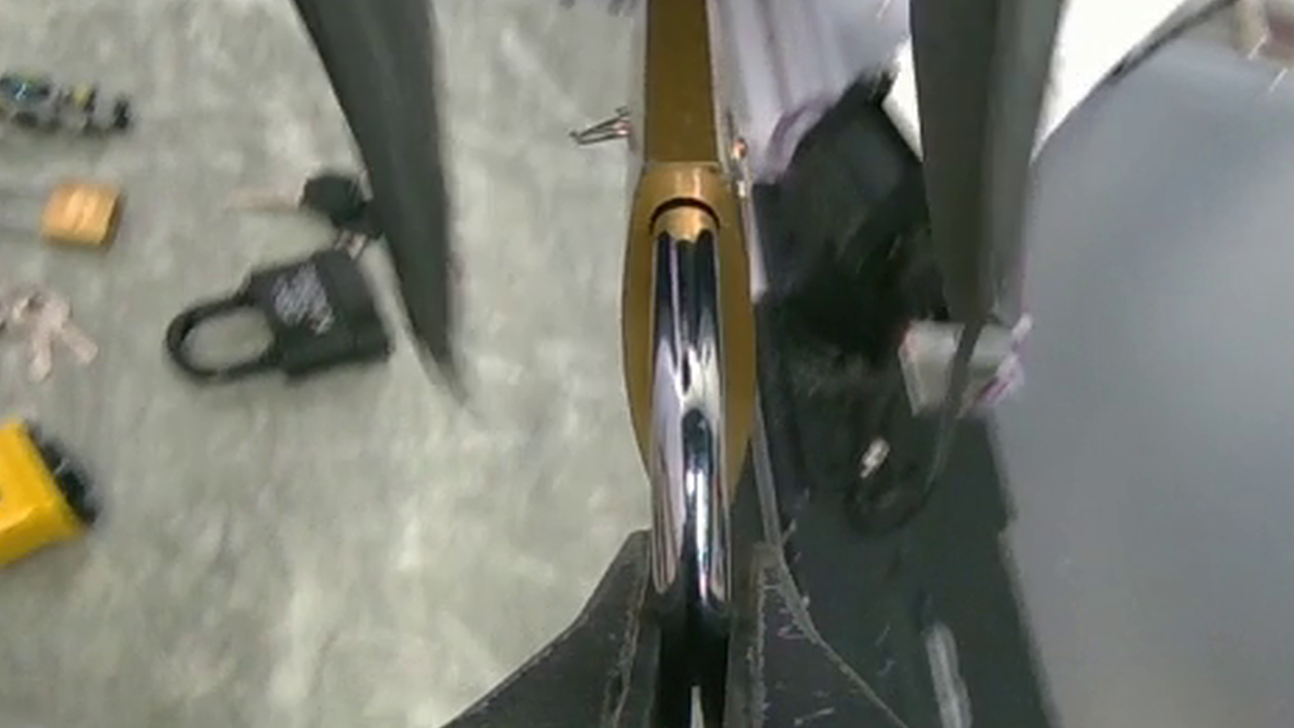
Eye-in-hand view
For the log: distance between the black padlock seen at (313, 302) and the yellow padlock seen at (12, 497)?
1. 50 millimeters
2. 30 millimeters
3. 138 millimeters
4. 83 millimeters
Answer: 3
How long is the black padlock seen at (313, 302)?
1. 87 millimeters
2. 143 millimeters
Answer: 1
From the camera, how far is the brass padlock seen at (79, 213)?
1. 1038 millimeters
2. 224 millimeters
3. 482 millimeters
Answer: 3
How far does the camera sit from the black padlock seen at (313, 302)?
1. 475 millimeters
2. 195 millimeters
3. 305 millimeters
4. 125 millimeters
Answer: 1
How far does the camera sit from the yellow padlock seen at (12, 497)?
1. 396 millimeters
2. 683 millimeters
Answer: 1
